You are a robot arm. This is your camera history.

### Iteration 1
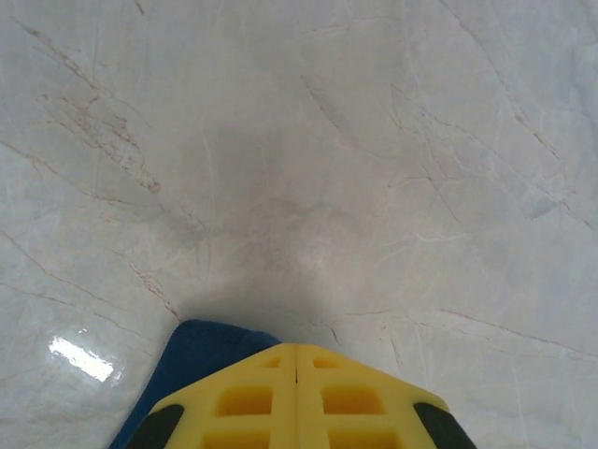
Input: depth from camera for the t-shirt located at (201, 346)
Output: Depth: 0.110m.
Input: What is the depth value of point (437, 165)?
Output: About 0.123m from the camera.
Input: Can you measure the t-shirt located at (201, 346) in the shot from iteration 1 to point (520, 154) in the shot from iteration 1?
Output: 0.125m

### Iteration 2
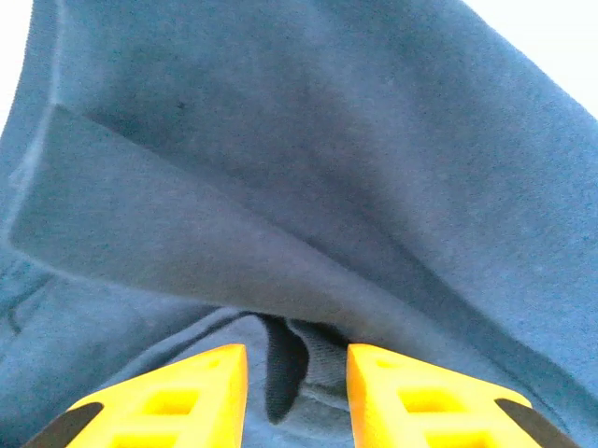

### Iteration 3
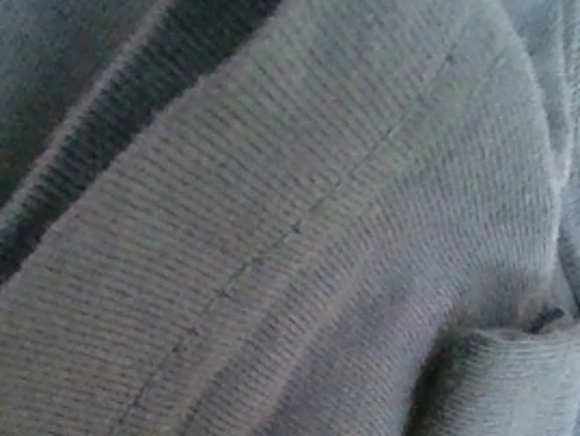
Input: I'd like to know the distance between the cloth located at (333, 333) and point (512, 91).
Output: Around 0.034m.
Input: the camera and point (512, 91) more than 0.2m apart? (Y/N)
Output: N
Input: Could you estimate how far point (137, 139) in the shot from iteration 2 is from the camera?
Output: 0.109m.
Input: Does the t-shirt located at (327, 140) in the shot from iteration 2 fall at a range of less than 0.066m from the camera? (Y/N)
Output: N
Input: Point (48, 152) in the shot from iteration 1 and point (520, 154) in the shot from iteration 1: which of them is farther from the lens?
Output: The more distant is point (520, 154) in the shot from iteration 1.
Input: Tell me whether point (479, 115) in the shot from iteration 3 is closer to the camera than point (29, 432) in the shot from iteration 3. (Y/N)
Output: N
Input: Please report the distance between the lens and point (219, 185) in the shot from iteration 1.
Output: Looks like 0.113m.
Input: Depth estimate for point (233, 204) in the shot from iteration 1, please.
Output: Somewhere near 0.114m.
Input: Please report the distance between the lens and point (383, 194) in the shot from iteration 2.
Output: Around 0.103m.
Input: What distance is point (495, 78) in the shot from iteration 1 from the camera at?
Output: 0.121m or so.
